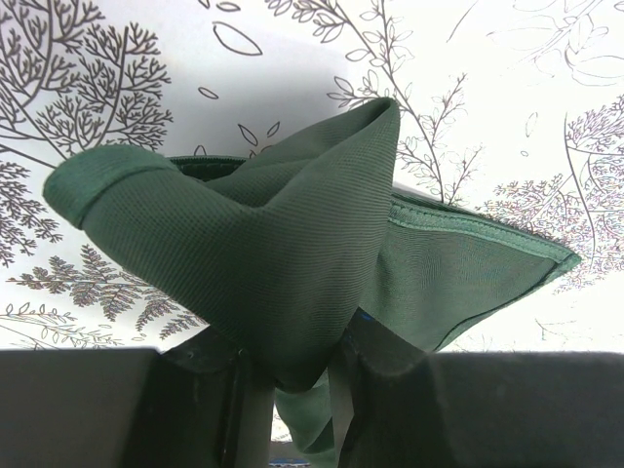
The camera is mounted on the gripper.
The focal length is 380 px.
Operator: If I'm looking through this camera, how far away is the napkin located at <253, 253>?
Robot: roughly 7.4 centimetres
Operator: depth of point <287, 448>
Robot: roughly 37.3 centimetres
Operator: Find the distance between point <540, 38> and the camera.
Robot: roughly 9.2 centimetres
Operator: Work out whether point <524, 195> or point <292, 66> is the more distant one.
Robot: point <524, 195>
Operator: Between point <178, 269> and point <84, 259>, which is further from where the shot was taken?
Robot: point <84, 259>
